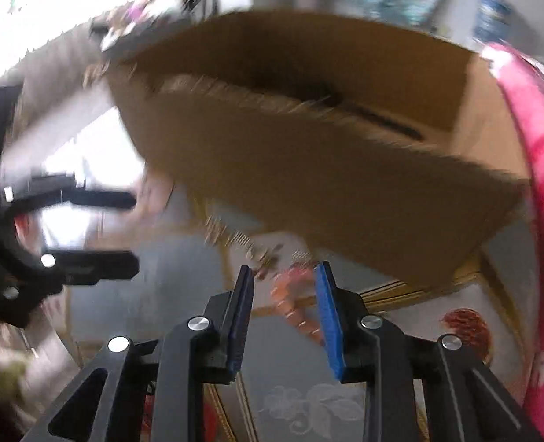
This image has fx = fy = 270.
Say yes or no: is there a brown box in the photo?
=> Yes, there is a brown box in the photo.
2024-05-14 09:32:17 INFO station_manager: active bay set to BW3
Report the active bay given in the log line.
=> BW3
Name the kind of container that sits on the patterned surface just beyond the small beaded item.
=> a brown open box
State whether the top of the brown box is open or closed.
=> open
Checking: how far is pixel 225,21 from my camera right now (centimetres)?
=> 26.5
